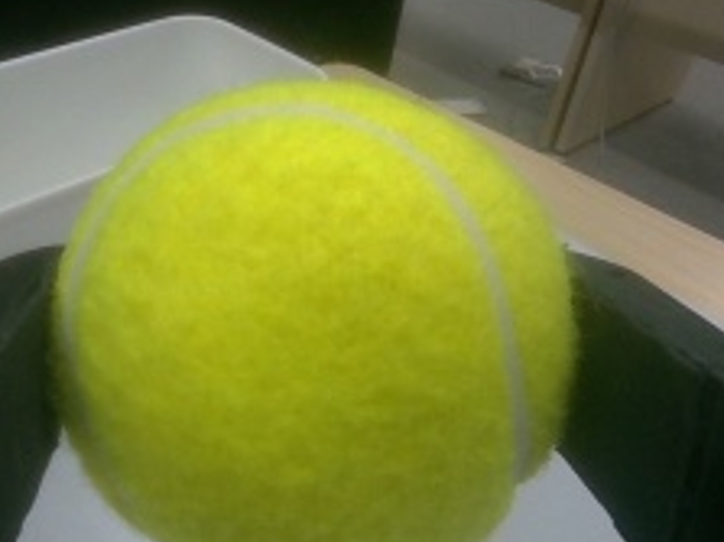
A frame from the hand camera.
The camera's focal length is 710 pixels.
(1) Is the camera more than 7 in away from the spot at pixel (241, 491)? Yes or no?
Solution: no
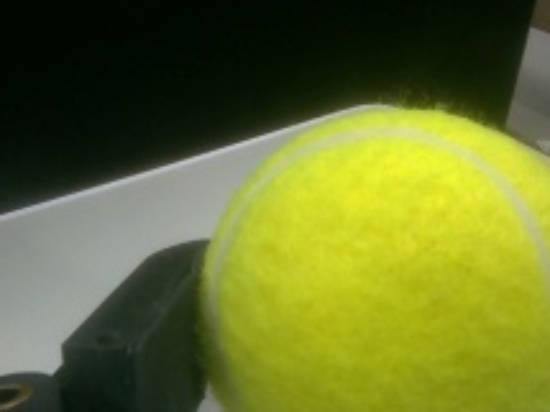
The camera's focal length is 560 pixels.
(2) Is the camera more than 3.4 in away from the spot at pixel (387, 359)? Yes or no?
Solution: no
